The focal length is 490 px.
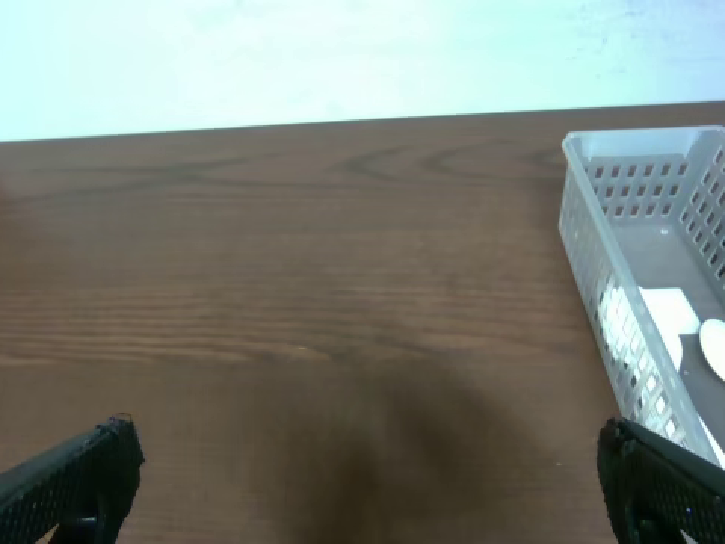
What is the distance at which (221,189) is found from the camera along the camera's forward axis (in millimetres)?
529

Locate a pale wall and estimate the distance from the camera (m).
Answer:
[330,61], 0.548 m

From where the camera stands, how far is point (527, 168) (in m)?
0.509

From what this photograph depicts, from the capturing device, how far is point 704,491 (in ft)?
0.214

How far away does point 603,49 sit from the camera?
528 millimetres

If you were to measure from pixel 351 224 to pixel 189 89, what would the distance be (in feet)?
0.925

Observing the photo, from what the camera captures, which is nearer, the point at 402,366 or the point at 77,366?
the point at 402,366

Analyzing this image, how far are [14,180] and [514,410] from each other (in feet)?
1.996

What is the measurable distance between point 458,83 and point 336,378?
1.252 feet

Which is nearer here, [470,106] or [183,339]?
[183,339]

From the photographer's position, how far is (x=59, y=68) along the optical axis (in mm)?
570

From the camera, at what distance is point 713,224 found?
0.378 meters

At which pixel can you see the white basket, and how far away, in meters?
(632,166), 0.396 meters

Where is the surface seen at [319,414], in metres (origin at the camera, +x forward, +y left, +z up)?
(0.336, 0.030, -0.098)

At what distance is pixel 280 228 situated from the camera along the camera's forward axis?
47.6 centimetres

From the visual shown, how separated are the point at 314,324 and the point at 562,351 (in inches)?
7.36

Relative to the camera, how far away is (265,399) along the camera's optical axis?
34.7 cm

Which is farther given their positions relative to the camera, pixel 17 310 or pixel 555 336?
pixel 17 310

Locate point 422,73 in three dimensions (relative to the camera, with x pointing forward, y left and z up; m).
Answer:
(0.554, -0.067, 0.225)
